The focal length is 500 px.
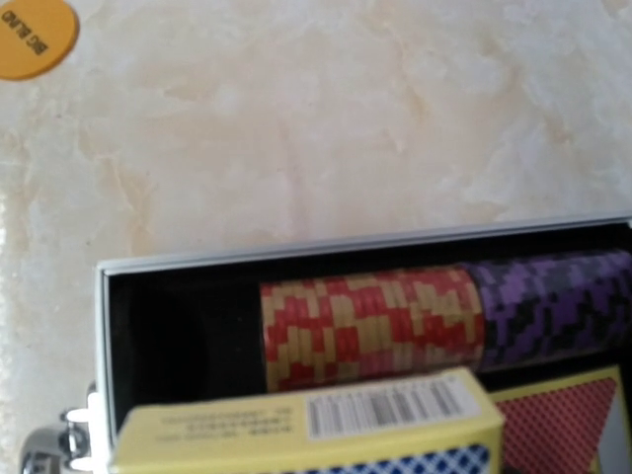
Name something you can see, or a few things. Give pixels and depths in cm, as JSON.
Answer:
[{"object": "blue card deck", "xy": [326, 420], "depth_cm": 8.2}]

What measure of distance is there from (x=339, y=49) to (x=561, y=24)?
13.3 centimetres

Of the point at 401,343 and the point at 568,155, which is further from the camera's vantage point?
the point at 568,155

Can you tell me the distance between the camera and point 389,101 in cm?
22.1

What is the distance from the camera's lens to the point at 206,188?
0.20m

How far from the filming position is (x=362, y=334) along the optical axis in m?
0.14

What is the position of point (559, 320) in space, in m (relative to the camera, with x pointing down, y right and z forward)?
(0.027, 0.082, 0.155)

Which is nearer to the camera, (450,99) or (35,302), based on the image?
(35,302)

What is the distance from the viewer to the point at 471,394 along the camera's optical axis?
0.08 meters

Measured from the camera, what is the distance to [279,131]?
0.688 ft

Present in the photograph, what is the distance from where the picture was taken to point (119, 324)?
0.484ft

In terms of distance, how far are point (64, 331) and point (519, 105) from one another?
0.736 ft

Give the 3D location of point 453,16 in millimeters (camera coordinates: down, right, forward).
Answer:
(-113, 73, 241)

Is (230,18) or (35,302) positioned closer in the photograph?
(35,302)

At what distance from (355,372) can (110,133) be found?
0.457 ft

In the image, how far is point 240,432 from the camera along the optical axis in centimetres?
8.0

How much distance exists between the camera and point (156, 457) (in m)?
0.07

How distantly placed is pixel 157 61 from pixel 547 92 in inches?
7.44
